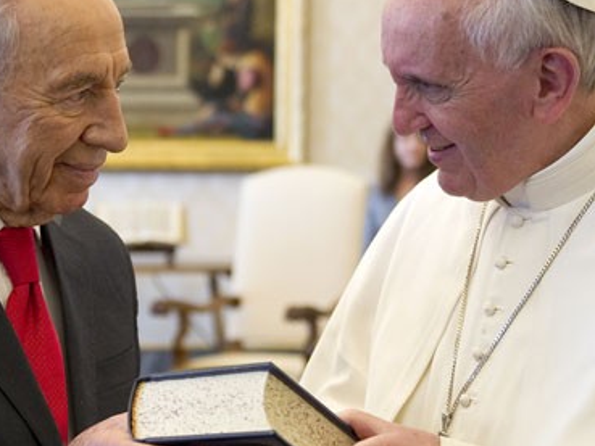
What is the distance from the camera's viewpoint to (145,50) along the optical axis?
375 inches

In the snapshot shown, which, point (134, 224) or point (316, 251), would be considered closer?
point (316, 251)

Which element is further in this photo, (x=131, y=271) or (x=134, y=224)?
(x=134, y=224)

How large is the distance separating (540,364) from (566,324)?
0.24 ft

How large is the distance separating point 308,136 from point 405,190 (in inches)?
117

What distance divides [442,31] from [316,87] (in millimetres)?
7680

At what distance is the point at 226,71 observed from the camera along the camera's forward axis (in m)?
9.54

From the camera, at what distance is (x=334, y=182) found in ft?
22.1

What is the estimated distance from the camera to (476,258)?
7.42ft

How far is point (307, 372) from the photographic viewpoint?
7.68ft

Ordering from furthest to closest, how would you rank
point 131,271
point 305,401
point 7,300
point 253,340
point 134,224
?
point 134,224 → point 253,340 → point 131,271 → point 7,300 → point 305,401

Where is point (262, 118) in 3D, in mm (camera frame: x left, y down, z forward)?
(255, -753, 9556)

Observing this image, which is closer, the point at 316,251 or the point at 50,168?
the point at 50,168

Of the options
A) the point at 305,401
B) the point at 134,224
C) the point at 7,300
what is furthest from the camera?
the point at 134,224

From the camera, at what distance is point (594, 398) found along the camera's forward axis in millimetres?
1940

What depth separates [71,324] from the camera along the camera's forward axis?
2.12m

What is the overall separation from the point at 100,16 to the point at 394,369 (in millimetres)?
740

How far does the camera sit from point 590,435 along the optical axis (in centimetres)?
191

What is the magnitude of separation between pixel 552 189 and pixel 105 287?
764mm

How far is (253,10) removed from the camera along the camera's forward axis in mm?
9504

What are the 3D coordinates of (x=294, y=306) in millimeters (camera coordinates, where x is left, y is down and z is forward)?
(16, 402, 6370)

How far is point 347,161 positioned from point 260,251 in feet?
10.0

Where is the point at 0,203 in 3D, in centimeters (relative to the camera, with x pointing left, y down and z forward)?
(45, -3, 201)
